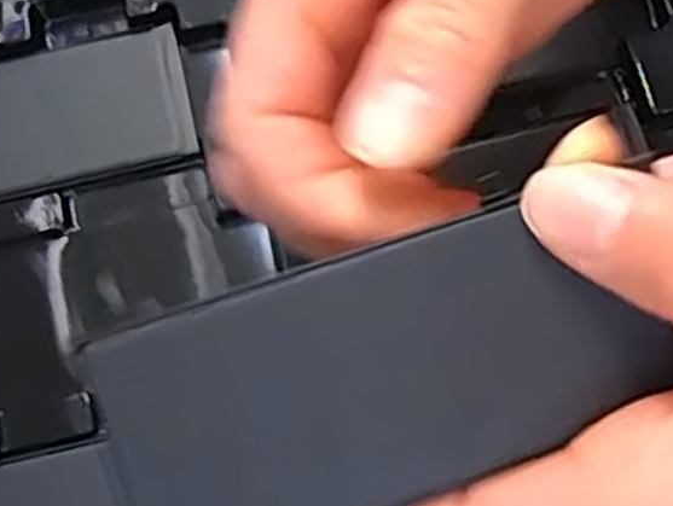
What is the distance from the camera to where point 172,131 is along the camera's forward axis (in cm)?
27.5

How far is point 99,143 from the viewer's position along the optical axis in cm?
27.5

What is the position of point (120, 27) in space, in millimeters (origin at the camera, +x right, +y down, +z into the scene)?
(-67, -70, 283)

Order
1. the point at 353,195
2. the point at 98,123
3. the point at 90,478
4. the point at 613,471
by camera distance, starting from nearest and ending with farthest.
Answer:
the point at 613,471 < the point at 353,195 < the point at 90,478 < the point at 98,123

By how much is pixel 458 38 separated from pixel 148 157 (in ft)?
0.457

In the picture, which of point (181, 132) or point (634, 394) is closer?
point (634, 394)

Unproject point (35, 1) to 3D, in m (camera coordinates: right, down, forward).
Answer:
(-0.092, -0.077, 0.278)

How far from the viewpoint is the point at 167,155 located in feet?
0.898

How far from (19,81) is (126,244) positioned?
0.202ft

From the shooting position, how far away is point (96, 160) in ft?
0.898

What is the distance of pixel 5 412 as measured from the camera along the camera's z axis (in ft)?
0.844

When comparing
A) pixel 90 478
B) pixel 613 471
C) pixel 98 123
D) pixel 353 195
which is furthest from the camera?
pixel 98 123

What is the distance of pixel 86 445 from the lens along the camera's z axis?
0.838 feet

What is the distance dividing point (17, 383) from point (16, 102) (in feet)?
0.279

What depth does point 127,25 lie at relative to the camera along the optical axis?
0.282 meters

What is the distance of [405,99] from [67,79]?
0.158 meters

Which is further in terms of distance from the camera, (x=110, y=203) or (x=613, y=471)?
(x=110, y=203)

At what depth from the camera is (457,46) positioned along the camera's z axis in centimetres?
15.8

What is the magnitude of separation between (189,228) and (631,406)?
6.05 inches

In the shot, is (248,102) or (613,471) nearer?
(613,471)

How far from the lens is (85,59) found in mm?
281

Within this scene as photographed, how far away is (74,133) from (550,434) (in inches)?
7.05

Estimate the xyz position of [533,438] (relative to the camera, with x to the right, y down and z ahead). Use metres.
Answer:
(0.033, 0.031, 0.158)
